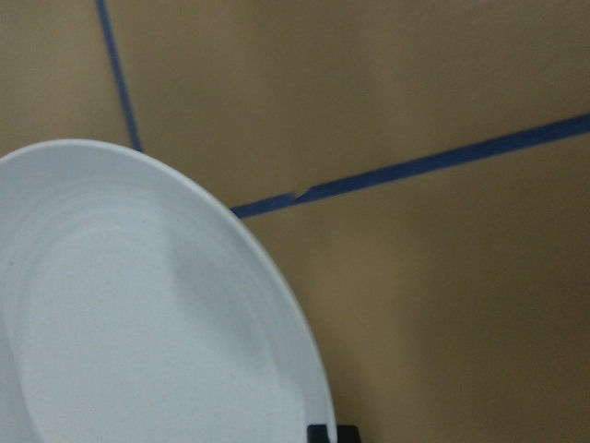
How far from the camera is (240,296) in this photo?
170 millimetres

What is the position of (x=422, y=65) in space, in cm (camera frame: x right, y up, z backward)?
(7.5, 9.2, -25.3)

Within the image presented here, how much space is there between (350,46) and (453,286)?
0.162m

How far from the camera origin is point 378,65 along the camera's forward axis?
26.4 cm

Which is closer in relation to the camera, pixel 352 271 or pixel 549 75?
pixel 549 75

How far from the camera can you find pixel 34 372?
0.675 ft

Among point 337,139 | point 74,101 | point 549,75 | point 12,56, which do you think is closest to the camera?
point 549,75

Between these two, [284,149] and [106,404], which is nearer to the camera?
[106,404]

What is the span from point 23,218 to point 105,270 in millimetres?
42

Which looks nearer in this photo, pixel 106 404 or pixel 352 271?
pixel 106 404

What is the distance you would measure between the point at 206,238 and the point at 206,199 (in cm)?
1.6

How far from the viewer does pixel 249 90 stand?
0.302 meters

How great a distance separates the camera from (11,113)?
41.1 cm

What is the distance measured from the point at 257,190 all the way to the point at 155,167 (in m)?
0.143

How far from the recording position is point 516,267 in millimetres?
242

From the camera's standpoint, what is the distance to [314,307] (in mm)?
295

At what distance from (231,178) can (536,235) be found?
201 millimetres

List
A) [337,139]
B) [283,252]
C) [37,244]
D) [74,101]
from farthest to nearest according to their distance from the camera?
[74,101] > [283,252] > [337,139] > [37,244]

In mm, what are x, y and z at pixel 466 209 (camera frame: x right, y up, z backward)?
(100, 6, -250)

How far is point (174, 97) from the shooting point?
32.9cm

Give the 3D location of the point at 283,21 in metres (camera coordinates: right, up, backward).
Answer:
(-0.009, 0.134, -0.287)

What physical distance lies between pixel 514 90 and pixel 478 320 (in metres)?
0.133

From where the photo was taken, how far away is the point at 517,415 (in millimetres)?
249
